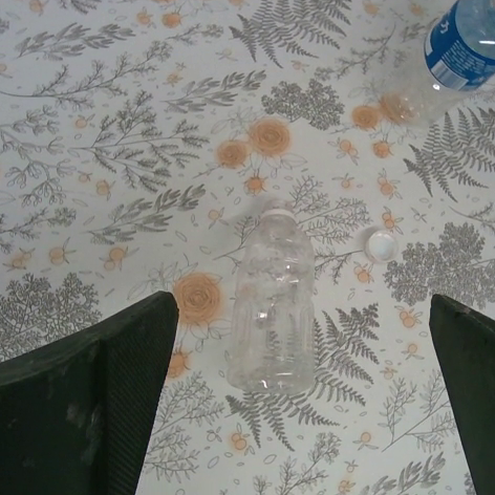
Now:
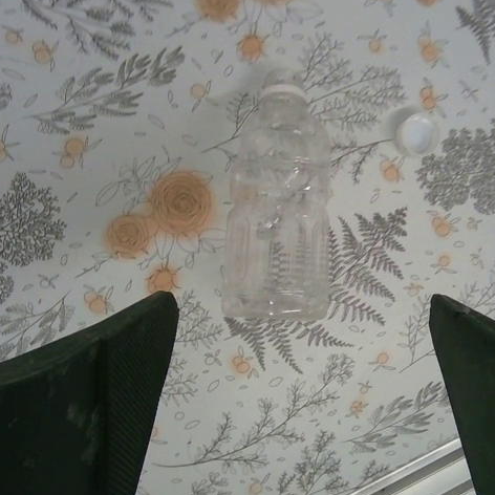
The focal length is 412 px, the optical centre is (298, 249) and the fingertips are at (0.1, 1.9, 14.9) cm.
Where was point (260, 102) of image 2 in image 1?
[260, 222]
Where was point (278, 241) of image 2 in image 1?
[273, 330]
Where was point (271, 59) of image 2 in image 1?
[269, 192]
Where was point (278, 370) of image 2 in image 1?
[272, 448]
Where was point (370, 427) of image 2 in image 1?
out of view
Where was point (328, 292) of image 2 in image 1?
[315, 373]
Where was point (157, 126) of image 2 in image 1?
[181, 239]
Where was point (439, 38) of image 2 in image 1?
[393, 179]
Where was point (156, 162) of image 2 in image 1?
[178, 266]
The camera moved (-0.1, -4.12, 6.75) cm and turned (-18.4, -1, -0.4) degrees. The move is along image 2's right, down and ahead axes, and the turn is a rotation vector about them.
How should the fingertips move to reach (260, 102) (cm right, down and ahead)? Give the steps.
Same point in image 1: (260, 222)
Lens distortion: small
Corrected for the turn = (260, 222) rotated by (18.4, 1, 0.4) degrees = (265, 81)
Shift in y = 81 − 102 = -21 px
Pixels from centre = 81 − 249 = -168 px
Depth = (focal length × move down − pixels from centre × move ahead) ÷ shift = (412 × (-4.12) − (-168) × 6.75) ÷ (-21) = (-1697.44 − (-1134)) ÷ (-21) = -563.44 ÷ (-21) = 26.8 cm
Right of the camera = (x − centre x) × depth ÷ focal length = (260 − 298) × 26.8 ÷ 412 = -2.5 cm
Down from the camera = (y − centre y) × depth ÷ focal length = (102 − 249) × 26.8 ÷ 412 = -9.6 cm
From the fingertips = (right, down, depth) − fingertips = (-2.5, -9.6, 26.8) − (0.1, 1.9, 14.9) = (-2.6, -11.5, 11.9) cm
If I closed now, would that point be between the fingertips? no
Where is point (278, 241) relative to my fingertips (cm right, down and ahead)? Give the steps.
Same point in image 1: (273, 330)
Lens distortion: small
Corrected for the turn = (273, 330) rotated by (18.4, 1, 0.4) degrees = (280, 196)
Shift in y = 196 − 241 = -45 px
Pixels from centre = 196 − 249 = -53 px
Depth = (focal length × move down − pixels from centre × move ahead) ÷ shift = (412 × (-4.12) − (-53) × 6.75) ÷ (-45) = (-1697.44 − (-357.75)) ÷ (-45) = -1339.69 ÷ (-45) = 29.8 cm
Right of the camera = (x − centre x) × depth ÷ focal length = (278 − 298) × 29.8 ÷ 412 = -1.4 cm
Down from the camera = (y − centre y) × depth ÷ focal length = (241 − 249) × 29.8 ÷ 412 = -0.6 cm
From the fingertips = (right, down, depth) − fingertips = (-1.4, -0.6, 29.8) − (0.1, 1.9, 14.9) = (-1.5, -2.5, 14.9) cm
If I closed now, would that point be between the fingertips? no
